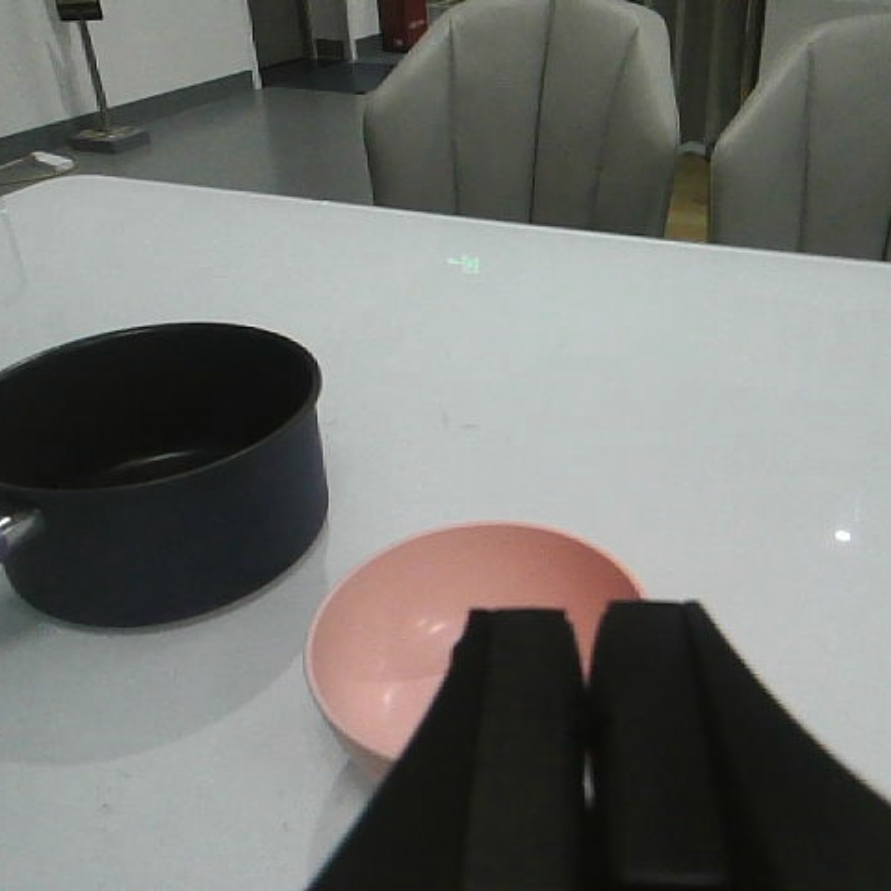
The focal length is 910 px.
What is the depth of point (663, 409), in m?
0.619
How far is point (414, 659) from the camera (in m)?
0.389
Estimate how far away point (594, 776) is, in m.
0.085
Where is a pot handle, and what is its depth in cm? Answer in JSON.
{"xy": [2, 524], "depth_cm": 37.7}
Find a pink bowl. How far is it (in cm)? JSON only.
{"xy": [387, 630], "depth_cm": 38.6}
